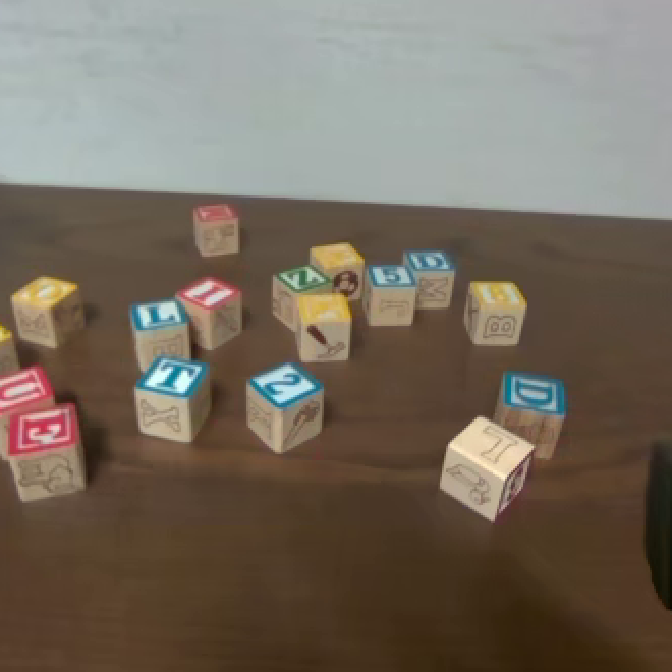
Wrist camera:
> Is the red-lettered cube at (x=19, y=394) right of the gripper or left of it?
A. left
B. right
A
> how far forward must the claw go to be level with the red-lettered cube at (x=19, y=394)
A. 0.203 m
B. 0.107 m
A
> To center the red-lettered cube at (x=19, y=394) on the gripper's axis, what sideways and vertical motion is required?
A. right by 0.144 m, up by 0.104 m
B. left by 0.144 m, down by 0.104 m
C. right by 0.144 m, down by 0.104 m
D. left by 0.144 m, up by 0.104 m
B
